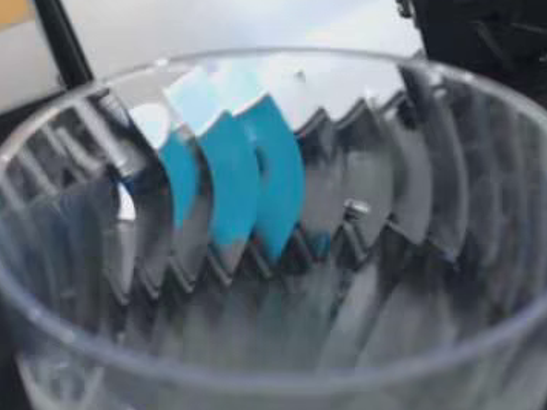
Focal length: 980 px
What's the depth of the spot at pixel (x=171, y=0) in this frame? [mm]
842 millimeters.

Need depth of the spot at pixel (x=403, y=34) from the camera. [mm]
911 millimeters.

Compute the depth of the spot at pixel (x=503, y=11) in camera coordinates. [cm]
56 centimeters.

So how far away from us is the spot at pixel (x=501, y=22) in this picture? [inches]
22 inches.

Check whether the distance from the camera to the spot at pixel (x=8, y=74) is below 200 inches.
Yes.

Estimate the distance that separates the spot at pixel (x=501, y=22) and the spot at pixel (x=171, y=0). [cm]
36 centimeters.

